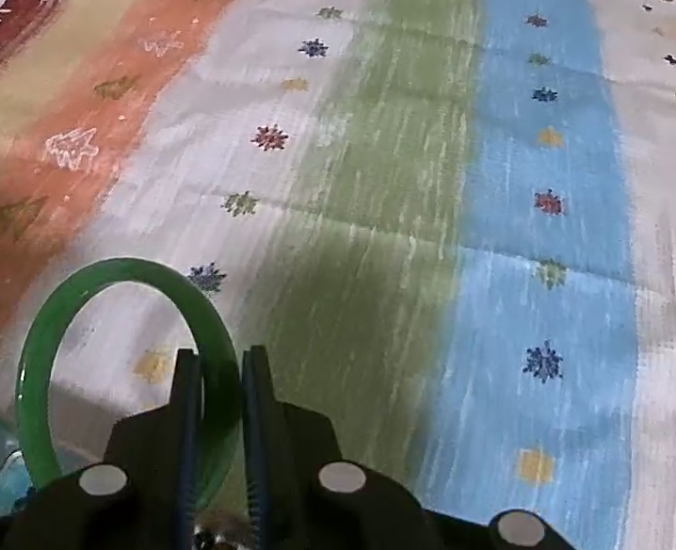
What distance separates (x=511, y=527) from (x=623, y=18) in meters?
0.60

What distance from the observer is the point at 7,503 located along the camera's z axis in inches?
8.59

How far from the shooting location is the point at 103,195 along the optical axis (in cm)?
34.3

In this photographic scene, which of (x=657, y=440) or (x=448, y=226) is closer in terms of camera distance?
(x=657, y=440)

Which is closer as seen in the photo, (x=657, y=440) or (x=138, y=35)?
(x=657, y=440)

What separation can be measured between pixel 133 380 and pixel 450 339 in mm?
164

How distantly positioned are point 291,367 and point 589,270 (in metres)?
0.19

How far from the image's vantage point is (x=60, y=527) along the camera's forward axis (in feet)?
0.21

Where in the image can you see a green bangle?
(73, 327)

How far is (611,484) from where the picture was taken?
256mm

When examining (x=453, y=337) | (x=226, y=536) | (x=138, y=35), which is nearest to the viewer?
(x=226, y=536)

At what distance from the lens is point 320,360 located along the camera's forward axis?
0.955ft

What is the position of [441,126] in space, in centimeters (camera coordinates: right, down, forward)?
(7.5, -10.2, 39.6)

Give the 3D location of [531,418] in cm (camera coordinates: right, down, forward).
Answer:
(10.0, 7.3, 27.7)

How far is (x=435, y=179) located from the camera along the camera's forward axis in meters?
0.37

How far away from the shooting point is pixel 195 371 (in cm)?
11.5

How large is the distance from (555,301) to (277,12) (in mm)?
341

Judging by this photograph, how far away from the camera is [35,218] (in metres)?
0.33
